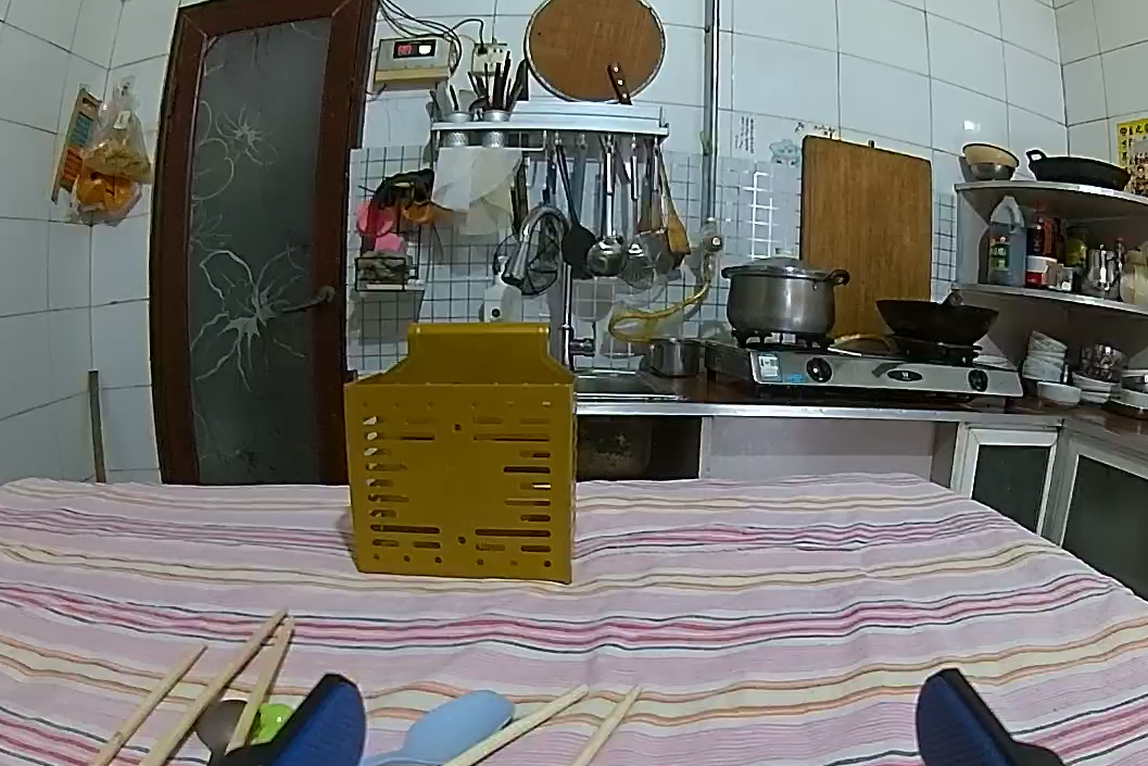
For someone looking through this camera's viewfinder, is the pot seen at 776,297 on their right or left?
right
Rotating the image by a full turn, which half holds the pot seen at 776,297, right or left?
right
